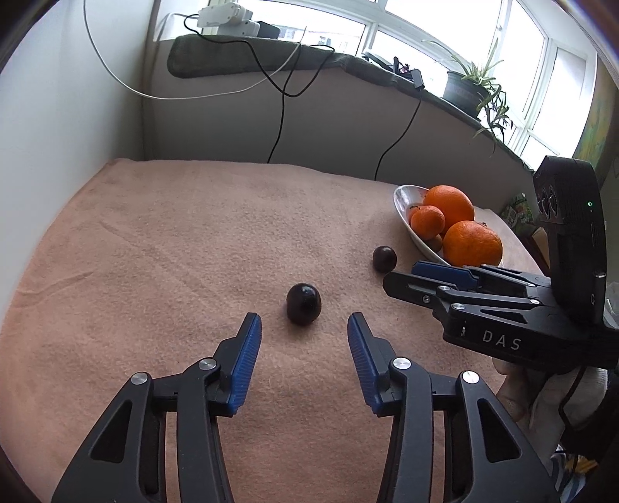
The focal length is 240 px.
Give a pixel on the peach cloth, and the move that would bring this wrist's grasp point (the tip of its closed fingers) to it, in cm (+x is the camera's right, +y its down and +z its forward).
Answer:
[193, 240], offset (-9.6, -4.9, 5.7)

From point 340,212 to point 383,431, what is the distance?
0.222m

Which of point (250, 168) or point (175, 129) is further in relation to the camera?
point (175, 129)

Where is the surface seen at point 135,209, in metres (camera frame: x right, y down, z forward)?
(-0.172, -0.048, 0.193)

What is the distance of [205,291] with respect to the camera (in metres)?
0.157

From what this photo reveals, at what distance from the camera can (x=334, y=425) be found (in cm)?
11.2

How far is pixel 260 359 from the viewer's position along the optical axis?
0.133m

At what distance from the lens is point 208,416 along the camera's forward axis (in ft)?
0.175

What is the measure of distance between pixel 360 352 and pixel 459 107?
715mm

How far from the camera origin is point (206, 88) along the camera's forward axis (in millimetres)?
315

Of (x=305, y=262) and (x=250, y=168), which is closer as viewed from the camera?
(x=305, y=262)

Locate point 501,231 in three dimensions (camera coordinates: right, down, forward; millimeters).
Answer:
(447, -59, 403)

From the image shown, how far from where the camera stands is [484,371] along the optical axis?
0.494 feet

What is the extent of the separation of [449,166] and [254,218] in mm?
576

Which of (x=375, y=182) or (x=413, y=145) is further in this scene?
(x=413, y=145)

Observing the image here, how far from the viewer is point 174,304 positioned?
5.62 inches

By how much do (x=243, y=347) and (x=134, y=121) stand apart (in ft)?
1.460

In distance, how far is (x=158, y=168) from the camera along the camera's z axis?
0.824ft
